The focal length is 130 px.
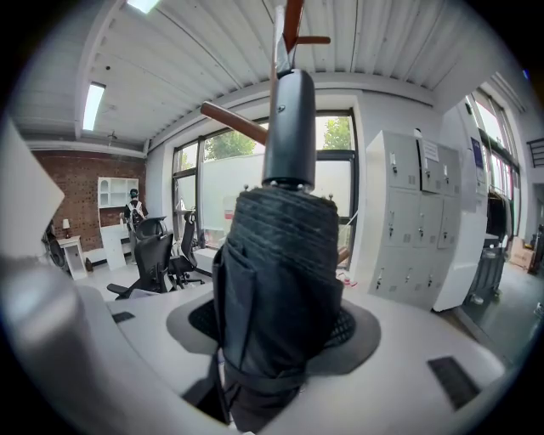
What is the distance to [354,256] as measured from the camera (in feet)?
4.607

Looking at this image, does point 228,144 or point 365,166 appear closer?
point 365,166

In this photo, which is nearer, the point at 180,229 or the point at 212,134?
the point at 212,134

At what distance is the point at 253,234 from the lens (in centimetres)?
6.7

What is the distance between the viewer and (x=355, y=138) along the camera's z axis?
1.311m

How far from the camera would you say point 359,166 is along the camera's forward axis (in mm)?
1301

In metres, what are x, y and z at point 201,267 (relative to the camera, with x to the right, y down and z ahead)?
(-1.228, 0.845, 1.931)

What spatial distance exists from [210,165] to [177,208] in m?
1.379

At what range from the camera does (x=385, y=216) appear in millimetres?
773

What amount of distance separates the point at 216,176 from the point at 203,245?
131.8 centimetres

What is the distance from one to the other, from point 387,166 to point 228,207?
1.484 m

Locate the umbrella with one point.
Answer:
[276, 280]

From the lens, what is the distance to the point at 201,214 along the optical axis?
2.279 metres

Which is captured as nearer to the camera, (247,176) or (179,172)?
(247,176)

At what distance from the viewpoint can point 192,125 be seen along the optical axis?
1.785 meters

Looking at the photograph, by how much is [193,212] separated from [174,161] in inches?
73.31

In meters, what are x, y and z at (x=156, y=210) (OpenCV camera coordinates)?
(-2.710, -0.168, 2.376)

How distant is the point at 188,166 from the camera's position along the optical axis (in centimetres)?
233.4
